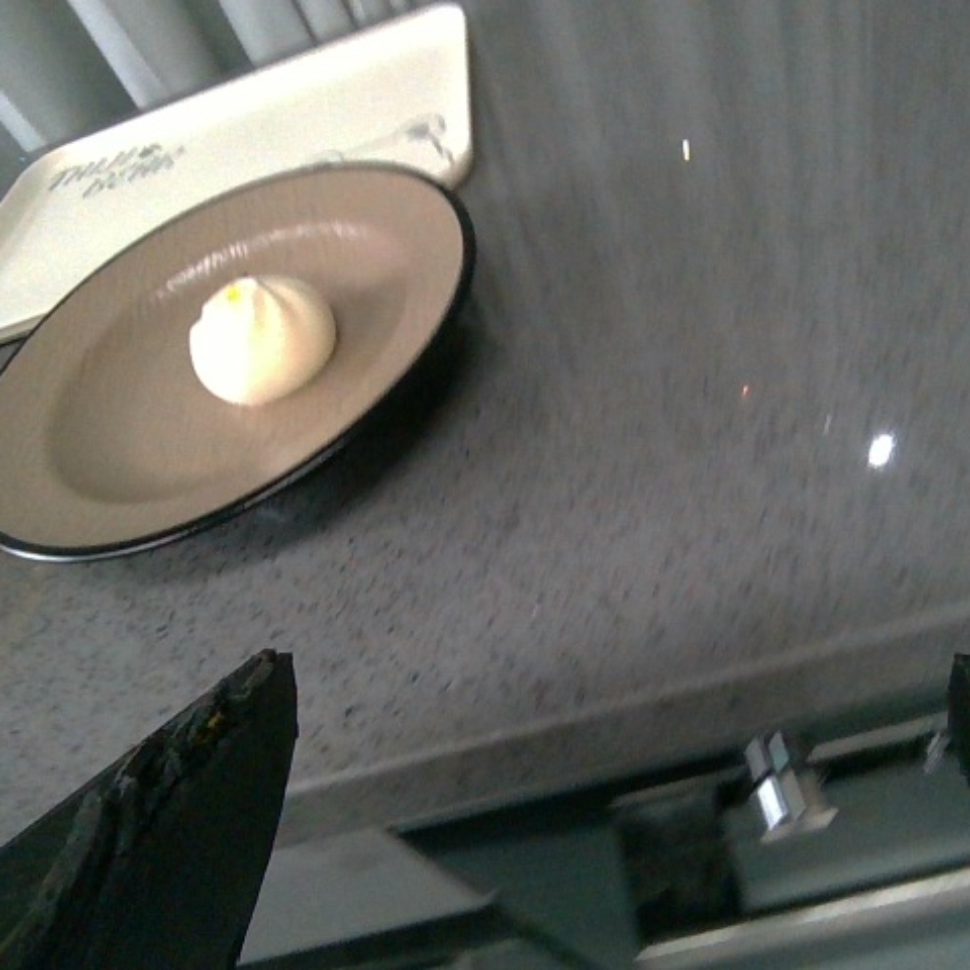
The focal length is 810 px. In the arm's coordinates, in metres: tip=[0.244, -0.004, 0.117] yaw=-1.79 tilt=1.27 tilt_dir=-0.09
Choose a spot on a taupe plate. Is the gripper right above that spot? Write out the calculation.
Taupe plate: pixel (102, 453)
Where the gripper would land: (758, 905)
Error right in the image ≈ -0.230 m
Error up in the image ≈ 0.179 m
Image right, in the arm's axes = (cos(yaw), sin(yaw)) = (cos(-1.79), sin(-1.79)) = (-0.217, -0.976)
Image up, in the arm's axes = (-sin(yaw), cos(yaw)) = (0.976, -0.217)
Move = error right × image right + error up × image up = -0.230 × (-0.217, -0.976) + 0.179 × (0.976, -0.217) = (0.225, 0.186) m
New position = tip + move = (0.244, -0.004) + (0.225, 0.186) = (0.469, 0.182) m
Distance to move = √(0.225² + 0.186²) = 0.292 m
Lined up (within 0.02 m)? 0.292 ≥ 0.02, so no
